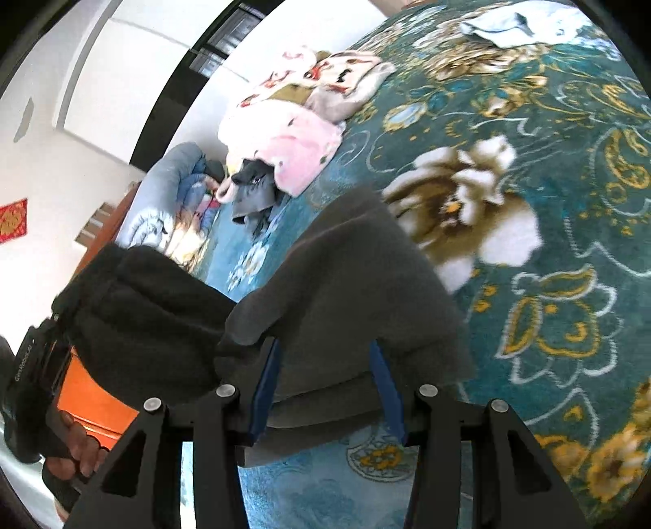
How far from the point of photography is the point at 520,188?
0.13m

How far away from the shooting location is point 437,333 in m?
0.13

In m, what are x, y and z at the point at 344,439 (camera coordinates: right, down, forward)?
(0.016, 0.126, 0.167)

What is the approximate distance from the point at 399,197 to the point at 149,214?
0.99 meters

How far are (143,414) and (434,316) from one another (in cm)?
14.2

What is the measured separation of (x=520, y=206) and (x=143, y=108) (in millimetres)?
2162

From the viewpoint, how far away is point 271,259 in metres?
0.39

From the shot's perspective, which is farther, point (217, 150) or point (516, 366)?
point (217, 150)

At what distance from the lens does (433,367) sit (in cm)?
12.3

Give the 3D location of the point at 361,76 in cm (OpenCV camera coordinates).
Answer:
(7.3, -40.5, 37.5)

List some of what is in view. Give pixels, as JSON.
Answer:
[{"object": "dark trousers", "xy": [346, 285]}, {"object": "bedspread", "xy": [549, 203]}]

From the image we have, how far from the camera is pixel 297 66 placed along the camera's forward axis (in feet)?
1.30

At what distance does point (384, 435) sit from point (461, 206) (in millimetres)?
180

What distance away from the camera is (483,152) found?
0.17 meters

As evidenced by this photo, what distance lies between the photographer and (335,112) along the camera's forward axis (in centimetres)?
37.9

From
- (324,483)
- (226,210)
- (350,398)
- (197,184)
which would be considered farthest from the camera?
(197,184)

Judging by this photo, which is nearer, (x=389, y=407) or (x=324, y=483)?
(x=389, y=407)

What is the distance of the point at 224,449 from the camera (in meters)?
0.05
